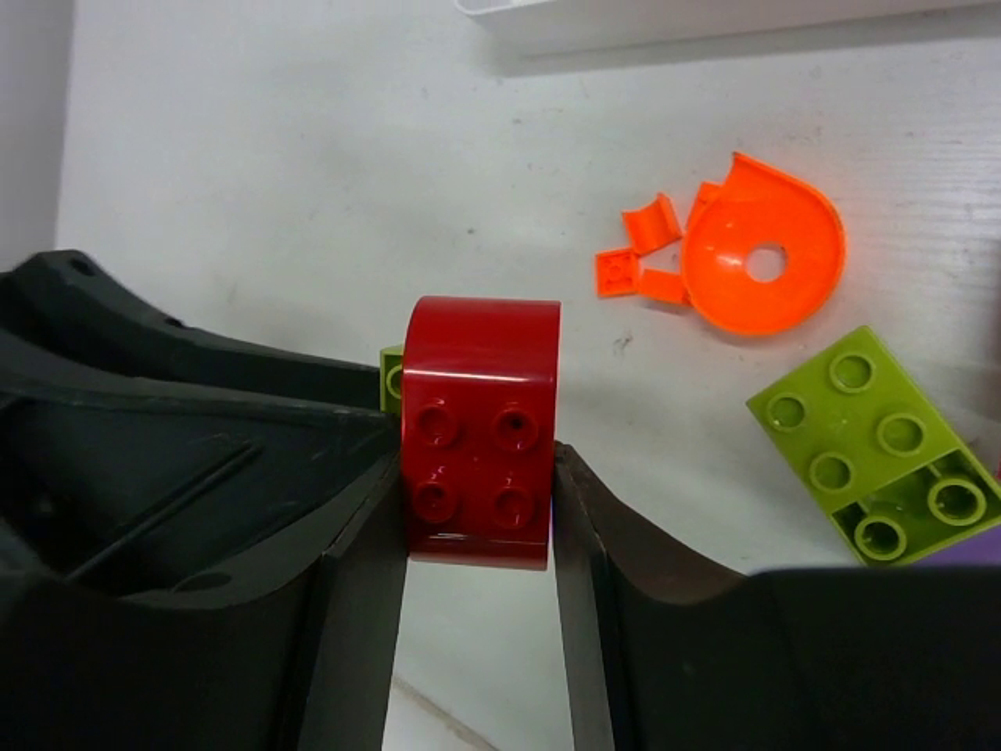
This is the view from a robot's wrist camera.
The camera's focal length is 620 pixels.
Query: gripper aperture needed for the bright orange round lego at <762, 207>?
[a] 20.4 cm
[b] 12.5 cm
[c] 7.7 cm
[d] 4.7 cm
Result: [d] 4.7 cm
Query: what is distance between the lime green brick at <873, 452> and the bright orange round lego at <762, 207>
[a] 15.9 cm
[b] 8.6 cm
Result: [b] 8.6 cm
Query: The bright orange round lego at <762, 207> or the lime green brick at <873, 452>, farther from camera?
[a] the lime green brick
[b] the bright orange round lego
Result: [b] the bright orange round lego
